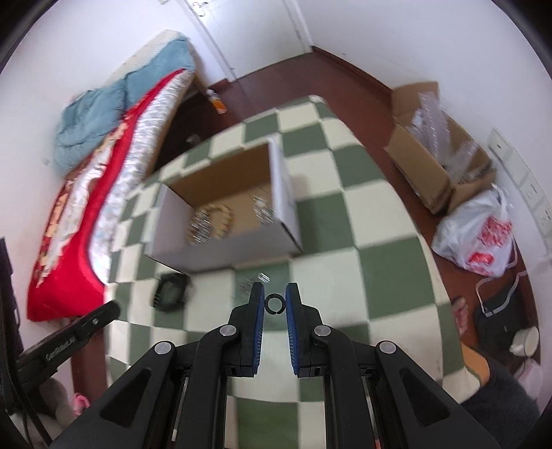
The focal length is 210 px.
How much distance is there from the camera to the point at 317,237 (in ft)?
0.80

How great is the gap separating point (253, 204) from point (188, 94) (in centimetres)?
232.6

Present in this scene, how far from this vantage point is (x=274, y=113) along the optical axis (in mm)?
397

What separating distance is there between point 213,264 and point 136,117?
1.05m

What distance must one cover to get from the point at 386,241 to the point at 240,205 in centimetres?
20.5

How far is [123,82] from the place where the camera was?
123.1 cm

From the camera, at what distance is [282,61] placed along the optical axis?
1689 millimetres

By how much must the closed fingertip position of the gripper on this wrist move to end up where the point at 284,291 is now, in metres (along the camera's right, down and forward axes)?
(0.010, 0.026, 0.101)

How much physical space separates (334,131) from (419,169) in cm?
43.2

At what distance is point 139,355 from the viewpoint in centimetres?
25.8

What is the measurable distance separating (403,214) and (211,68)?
7.671 ft

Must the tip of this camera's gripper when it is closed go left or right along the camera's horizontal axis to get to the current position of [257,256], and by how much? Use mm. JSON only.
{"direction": "left", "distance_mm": 21}

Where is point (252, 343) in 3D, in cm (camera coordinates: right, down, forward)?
(-0.8, 4.0, 7.1)

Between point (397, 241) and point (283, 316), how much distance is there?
0.15 metres

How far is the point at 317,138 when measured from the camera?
0.32 meters

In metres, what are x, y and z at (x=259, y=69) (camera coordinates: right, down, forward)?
(-0.160, -1.742, 1.750)

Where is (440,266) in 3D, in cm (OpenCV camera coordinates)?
(52.7, 10.2, 52.1)

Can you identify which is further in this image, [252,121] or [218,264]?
[252,121]

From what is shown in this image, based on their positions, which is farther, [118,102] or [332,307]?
[118,102]

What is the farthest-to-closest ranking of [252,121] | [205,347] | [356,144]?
1. [252,121]
2. [356,144]
3. [205,347]

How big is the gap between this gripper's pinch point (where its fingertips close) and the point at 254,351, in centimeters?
6.2

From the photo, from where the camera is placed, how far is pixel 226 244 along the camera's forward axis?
218mm

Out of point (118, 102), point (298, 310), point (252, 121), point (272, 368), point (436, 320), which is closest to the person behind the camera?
point (298, 310)

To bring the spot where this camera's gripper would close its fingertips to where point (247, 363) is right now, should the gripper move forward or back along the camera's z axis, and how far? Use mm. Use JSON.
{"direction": "back", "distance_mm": 67}

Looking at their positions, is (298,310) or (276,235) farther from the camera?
(276,235)

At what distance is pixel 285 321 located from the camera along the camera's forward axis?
215 mm

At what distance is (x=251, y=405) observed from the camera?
180 mm
